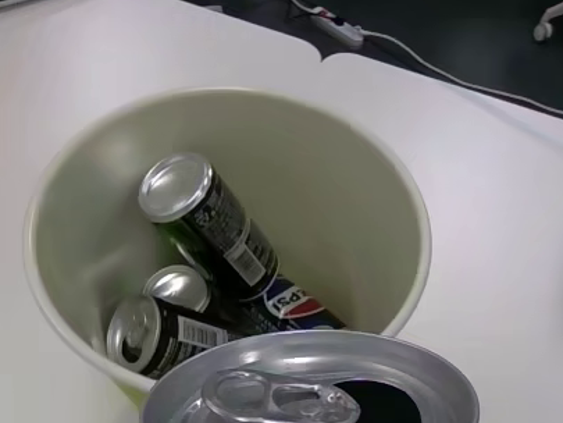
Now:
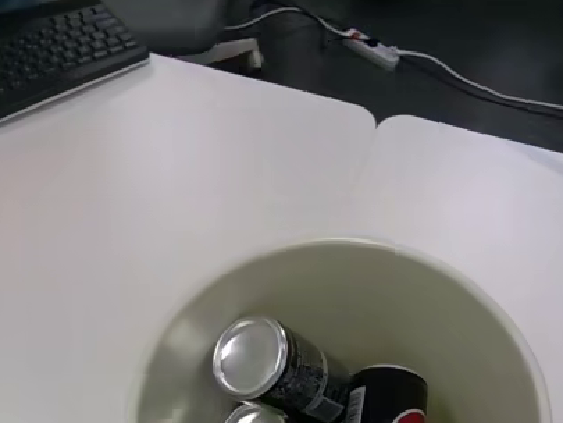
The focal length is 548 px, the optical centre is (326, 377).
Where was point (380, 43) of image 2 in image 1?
[346, 22]
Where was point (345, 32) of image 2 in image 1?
[312, 9]
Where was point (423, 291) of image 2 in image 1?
[333, 150]
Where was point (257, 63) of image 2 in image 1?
hidden
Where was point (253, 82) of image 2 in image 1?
[203, 11]
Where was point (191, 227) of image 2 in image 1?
hidden
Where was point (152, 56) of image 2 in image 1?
out of view
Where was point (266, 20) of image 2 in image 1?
out of view
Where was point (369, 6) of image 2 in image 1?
out of view
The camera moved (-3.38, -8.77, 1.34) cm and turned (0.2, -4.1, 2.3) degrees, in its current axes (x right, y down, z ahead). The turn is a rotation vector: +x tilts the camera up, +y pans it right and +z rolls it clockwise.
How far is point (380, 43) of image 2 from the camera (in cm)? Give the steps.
Match in image 1: (346, 22)
Lens distortion: small
Corrected for the turn = (346, 22) rotated by (-0.2, 4.1, -2.3) degrees = (371, 22)
Shift in y = 22 − 43 = -21 px
Pixels from centre = 22 − 377 = -355 px
Depth = (focal length × move down − pixels from centre × move ahead) / shift = (548 × (-8.77) − (-355) × 1.34) / (-21) = (-4805.96 − (-475.7)) / (-21) = -4330.26 / (-21) = 206.2 cm
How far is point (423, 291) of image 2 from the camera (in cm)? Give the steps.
Match in image 1: (333, 150)
Lens distortion: small
Corrected for the turn = (333, 150) rotated by (-0.2, 4.1, -2.3) degrees = (363, 151)
Shift in y = 151 − 291 = -140 px
Pixels from centre = 151 − 377 = -226 px
Depth = (focal length × move down − pixels from centre × move ahead) / shift = (548 × (-8.77) − (-226) × 1.34) / (-140) = (-4805.96 − (-302.84)) / (-140) = -4503.12 / (-140) = 32.2 cm
